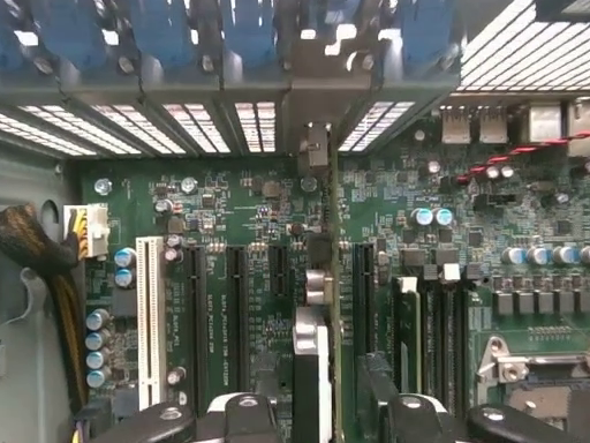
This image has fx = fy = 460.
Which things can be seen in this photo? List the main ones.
A green circuit board with expansion slots, capacitors, an upright card, cables, a vented metal case and black gripper fingers.

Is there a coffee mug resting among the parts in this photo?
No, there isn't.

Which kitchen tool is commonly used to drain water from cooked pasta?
A colander

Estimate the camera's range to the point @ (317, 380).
147 mm

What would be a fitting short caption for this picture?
Gripper reaching inside an open computer

